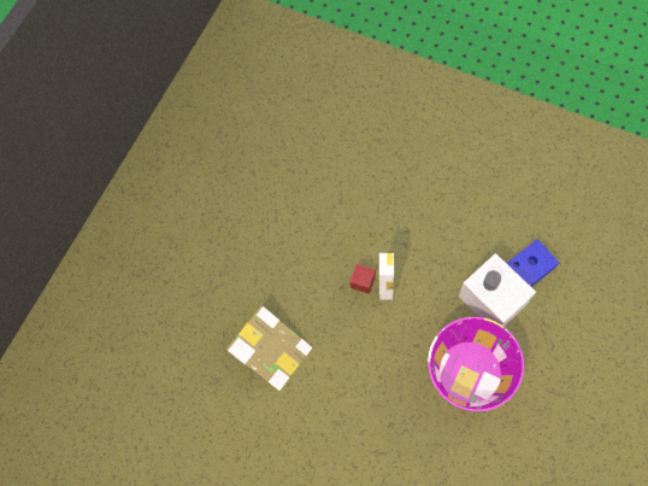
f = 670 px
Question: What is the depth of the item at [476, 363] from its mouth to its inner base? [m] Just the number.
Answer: 0.061

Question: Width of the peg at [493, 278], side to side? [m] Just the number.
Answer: 0.021

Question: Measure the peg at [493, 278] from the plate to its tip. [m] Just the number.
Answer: 0.022

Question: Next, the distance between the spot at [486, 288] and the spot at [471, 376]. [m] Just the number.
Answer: 0.120

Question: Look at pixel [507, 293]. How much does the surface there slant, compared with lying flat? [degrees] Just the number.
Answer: 0

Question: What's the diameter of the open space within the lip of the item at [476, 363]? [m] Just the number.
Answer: 0.114

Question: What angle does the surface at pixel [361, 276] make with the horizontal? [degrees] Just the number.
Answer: 0

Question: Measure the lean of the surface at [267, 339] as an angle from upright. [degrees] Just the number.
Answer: 57

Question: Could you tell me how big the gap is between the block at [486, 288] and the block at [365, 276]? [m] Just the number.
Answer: 0.118

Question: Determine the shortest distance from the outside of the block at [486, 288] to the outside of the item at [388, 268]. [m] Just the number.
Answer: 0.091

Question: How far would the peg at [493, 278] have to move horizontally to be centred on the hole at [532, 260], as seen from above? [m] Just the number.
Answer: 0.080

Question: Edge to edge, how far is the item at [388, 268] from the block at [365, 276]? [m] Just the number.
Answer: 0.007

